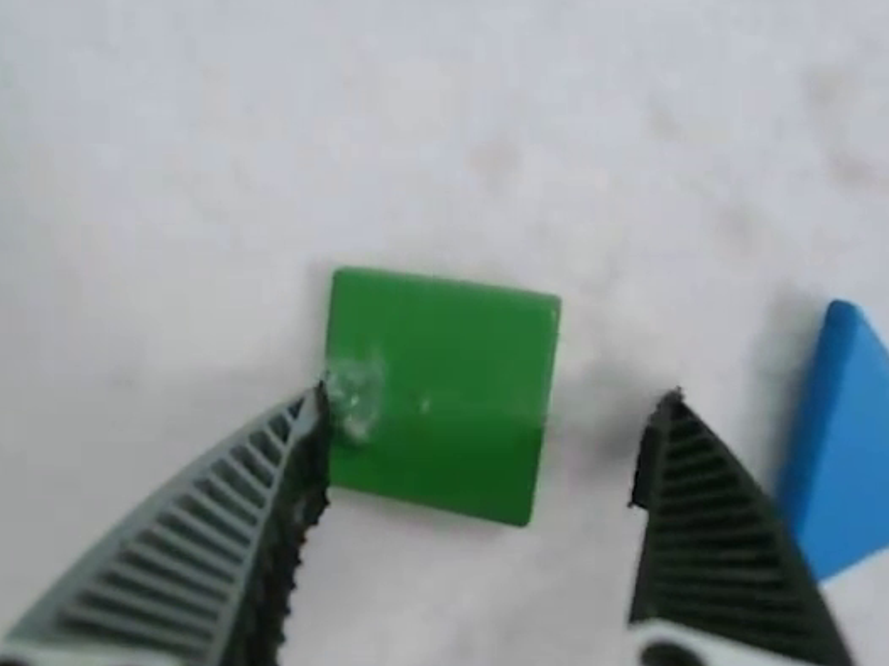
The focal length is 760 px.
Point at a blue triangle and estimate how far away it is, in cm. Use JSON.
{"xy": [850, 442], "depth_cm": 11.1}
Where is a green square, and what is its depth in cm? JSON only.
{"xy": [438, 389], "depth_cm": 11.8}
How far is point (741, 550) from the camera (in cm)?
8.8
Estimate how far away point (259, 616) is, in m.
0.09
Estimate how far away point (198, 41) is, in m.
0.13
